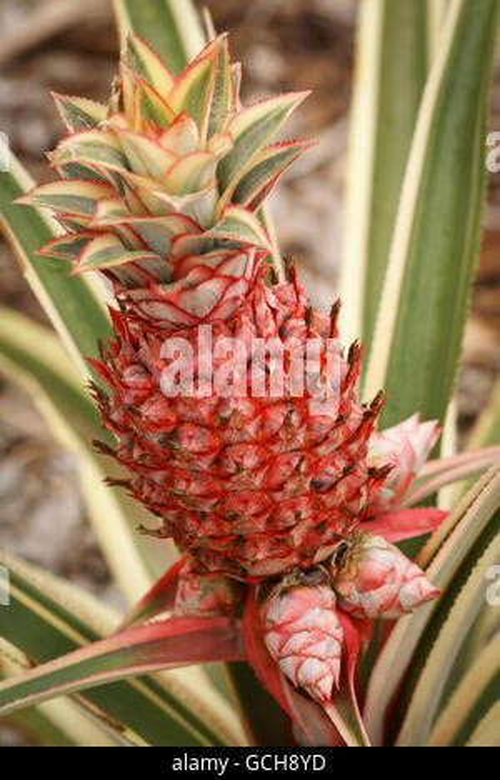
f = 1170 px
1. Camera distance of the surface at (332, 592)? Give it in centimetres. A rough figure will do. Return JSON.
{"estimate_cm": 42}
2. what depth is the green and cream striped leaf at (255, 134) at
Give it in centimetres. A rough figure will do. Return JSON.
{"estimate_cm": 37}
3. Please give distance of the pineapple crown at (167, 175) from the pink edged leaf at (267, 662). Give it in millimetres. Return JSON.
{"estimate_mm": 179}
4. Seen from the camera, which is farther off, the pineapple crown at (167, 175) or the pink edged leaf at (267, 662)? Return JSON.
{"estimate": "pink edged leaf"}
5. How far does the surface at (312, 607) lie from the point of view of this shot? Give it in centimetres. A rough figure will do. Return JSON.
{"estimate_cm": 40}
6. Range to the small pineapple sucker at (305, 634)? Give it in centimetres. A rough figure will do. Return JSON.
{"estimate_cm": 40}
